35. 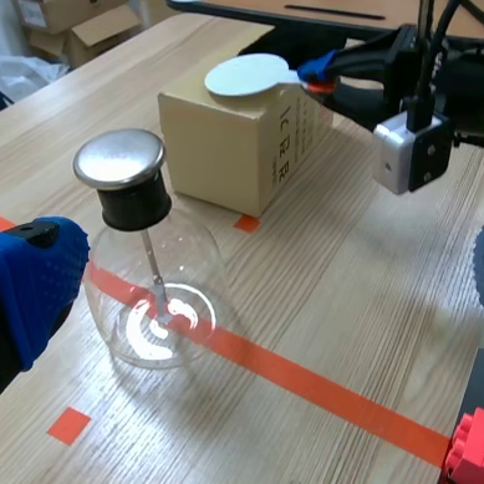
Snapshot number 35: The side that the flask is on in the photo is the left.
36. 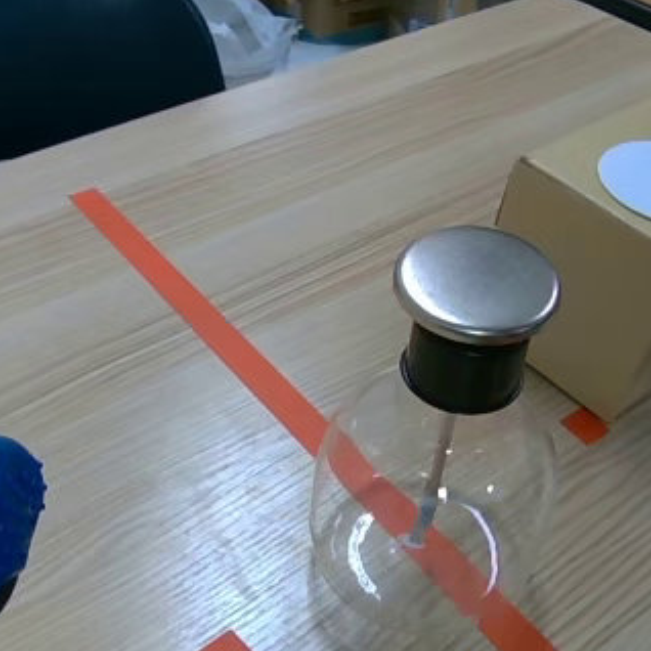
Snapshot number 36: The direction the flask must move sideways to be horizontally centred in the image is left.
